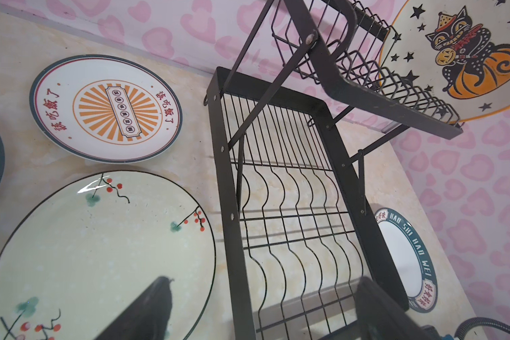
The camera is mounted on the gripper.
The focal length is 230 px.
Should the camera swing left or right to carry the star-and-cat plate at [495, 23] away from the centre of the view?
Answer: left
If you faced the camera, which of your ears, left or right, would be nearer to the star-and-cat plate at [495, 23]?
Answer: left
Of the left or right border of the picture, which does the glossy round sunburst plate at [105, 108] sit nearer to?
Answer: left
